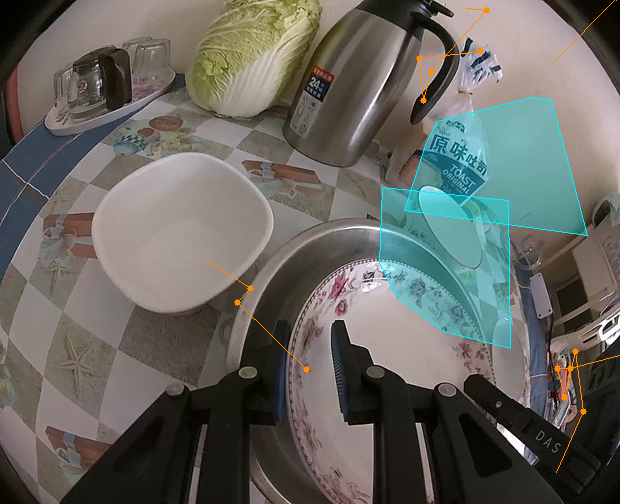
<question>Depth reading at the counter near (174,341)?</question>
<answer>5.7 in</answer>
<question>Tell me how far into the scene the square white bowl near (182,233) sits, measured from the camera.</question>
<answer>7.2 in</answer>
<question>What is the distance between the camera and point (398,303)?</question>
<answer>7.2 in</answer>
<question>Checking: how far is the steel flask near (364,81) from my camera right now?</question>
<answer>8.0 in</answer>
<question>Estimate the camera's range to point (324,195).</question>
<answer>10.5 in</answer>
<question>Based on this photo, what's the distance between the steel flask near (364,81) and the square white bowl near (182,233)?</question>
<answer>9.8 in</answer>
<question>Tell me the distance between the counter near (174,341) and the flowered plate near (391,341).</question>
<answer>6.4 in</answer>
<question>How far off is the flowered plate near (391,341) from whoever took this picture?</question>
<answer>6.6 in</answer>
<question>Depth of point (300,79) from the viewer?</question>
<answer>11.0 in</answer>
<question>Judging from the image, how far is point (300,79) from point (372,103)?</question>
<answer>5.3 in</answer>
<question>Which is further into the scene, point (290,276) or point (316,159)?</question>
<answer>point (316,159)</answer>
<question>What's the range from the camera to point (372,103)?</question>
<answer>9.0 in</answer>
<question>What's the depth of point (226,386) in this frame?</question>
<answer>2.7 in</answer>
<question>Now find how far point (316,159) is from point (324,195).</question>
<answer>2.8 in</answer>
